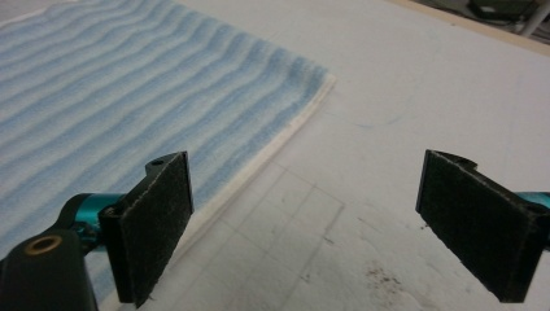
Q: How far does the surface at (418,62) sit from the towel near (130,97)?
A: Around 9.4 inches, point to point.
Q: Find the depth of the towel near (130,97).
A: That's 7.9 inches.
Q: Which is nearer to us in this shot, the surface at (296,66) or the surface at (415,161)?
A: The surface at (415,161) is closest.
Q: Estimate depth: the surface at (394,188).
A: Roughly 6.6 inches from the viewpoint.
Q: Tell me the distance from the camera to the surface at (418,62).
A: I'd say 9.8 inches.
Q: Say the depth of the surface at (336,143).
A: The camera is 7.4 inches from the surface at (336,143).
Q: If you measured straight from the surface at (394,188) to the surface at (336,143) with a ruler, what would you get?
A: My estimate is 1.8 inches.
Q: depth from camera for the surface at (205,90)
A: About 8.3 inches from the camera.
